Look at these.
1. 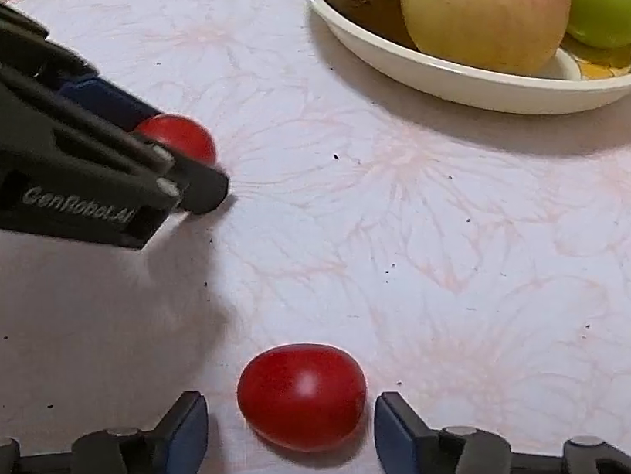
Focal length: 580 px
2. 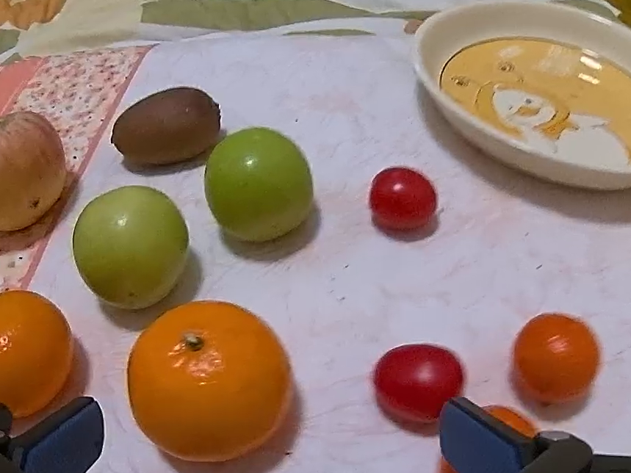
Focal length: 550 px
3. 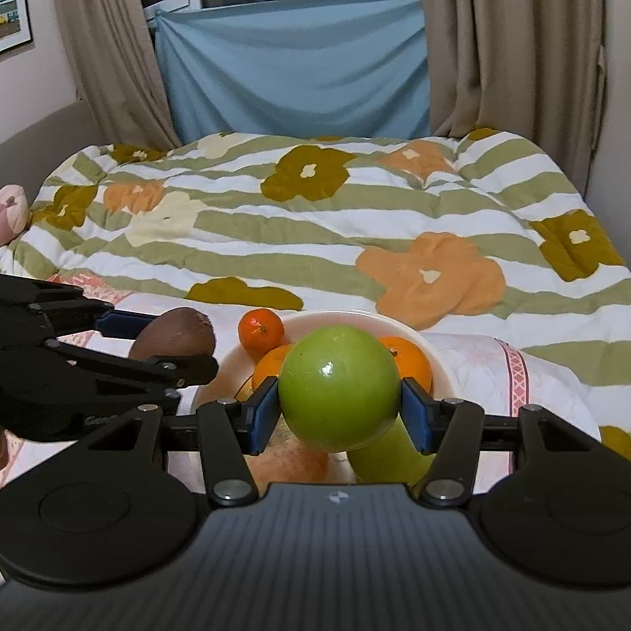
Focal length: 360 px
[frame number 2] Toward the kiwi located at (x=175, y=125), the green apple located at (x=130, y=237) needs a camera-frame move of 0.7 centimeters to the right, 6.9 centimeters up and 7.2 centimeters forward.
